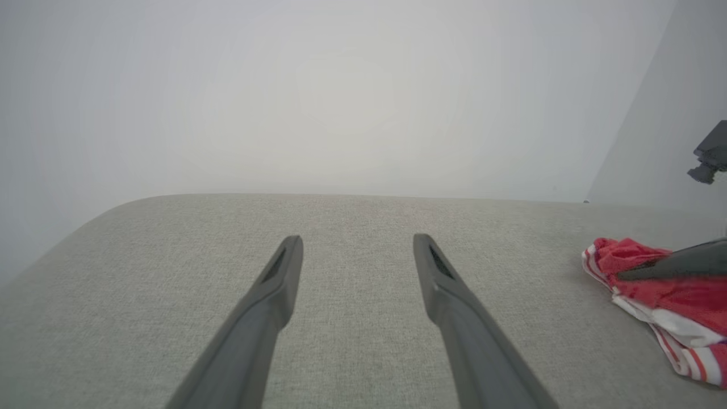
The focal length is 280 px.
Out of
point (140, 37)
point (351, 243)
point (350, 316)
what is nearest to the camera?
point (350, 316)

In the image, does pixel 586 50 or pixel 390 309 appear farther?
pixel 586 50

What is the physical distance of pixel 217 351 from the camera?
59mm

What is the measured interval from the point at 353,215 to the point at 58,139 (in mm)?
637

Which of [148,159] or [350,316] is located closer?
[350,316]

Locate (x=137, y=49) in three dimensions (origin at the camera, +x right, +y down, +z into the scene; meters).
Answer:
(-0.398, -0.255, 0.473)

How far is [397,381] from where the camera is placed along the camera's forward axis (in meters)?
0.19

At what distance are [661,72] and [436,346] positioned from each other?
79.2 cm

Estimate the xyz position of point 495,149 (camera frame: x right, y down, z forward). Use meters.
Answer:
(0.298, -0.101, 0.628)

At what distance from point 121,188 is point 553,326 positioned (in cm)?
79.2

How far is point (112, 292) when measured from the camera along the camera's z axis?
251 millimetres

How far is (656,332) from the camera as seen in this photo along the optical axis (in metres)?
0.23

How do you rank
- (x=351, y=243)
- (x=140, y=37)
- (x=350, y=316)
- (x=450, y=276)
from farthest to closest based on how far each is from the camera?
(x=140, y=37), (x=351, y=243), (x=350, y=316), (x=450, y=276)

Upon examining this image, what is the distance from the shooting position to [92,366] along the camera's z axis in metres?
0.19

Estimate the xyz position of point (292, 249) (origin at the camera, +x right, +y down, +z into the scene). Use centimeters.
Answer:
(-2.4, 1.9, 9.5)

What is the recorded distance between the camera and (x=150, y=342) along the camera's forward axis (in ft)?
0.68

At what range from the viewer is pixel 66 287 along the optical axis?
0.26 meters

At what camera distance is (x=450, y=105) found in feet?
1.88

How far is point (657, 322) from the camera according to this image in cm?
21.9

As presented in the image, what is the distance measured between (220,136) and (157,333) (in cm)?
43.6

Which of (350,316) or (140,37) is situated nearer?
(350,316)

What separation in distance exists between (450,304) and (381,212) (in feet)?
1.04

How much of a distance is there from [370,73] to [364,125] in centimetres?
10.1
